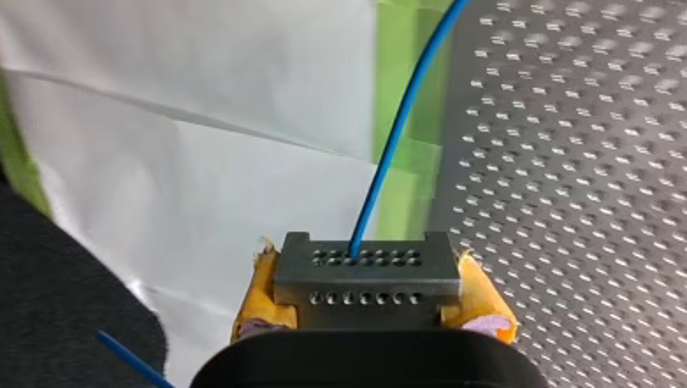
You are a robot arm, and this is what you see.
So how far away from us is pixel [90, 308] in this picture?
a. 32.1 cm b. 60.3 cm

b. 60.3 cm

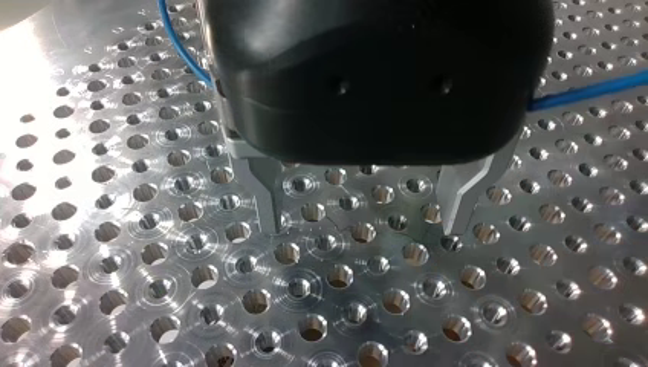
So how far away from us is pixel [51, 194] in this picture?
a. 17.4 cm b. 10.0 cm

a. 17.4 cm

